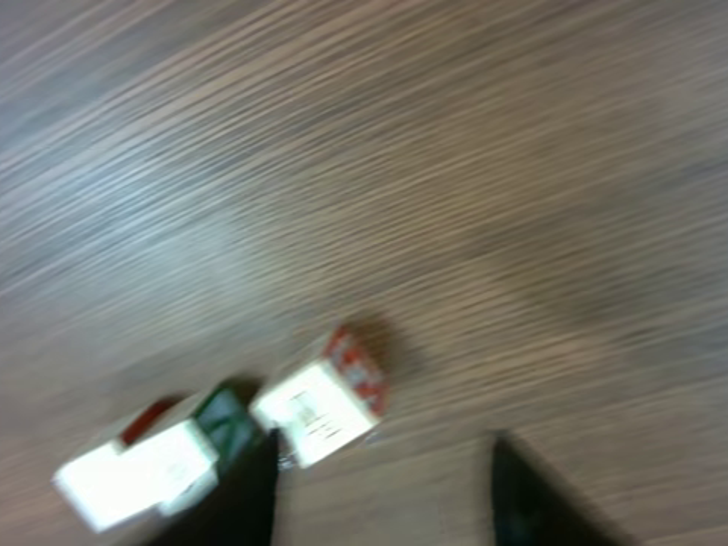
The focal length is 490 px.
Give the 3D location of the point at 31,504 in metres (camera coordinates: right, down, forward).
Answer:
(-0.154, 0.107, 0.233)

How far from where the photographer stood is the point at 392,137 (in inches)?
6.39

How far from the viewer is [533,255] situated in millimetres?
165

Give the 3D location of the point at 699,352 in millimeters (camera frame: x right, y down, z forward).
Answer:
(117, 28, 165)

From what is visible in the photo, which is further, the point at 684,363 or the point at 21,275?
the point at 21,275

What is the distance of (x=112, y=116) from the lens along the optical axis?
0.17m

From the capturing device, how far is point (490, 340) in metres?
0.18

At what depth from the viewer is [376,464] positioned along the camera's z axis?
0.649 ft

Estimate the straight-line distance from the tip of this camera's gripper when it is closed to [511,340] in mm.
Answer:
95

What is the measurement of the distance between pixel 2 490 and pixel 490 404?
227 mm

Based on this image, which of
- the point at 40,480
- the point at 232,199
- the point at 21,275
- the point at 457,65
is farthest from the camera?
the point at 40,480

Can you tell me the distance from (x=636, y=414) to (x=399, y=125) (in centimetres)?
13.4

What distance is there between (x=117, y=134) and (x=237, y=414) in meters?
0.11

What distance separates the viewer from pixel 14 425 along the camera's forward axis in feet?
0.73

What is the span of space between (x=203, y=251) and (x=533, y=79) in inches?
5.03

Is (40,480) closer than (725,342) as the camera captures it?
No

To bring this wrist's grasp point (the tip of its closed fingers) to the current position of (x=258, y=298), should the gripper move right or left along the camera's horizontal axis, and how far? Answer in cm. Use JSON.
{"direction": "left", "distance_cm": 4.3}

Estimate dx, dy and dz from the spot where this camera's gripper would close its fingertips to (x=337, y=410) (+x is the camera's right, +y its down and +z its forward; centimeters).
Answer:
(-1.2, 1.0, 6.4)

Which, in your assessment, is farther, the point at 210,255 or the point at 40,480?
the point at 40,480

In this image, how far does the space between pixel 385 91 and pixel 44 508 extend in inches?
9.46

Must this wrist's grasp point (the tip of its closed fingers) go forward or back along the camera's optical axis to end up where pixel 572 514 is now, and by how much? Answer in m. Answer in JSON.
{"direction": "back", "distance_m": 0.034}

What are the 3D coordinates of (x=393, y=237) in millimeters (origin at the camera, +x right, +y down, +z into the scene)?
(11, -12, 171)

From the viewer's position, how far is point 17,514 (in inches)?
9.31

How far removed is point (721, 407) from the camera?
0.17 m

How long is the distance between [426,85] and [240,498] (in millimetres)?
131

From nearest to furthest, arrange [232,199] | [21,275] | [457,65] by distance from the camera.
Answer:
[457,65]
[232,199]
[21,275]

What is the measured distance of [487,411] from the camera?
0.18m
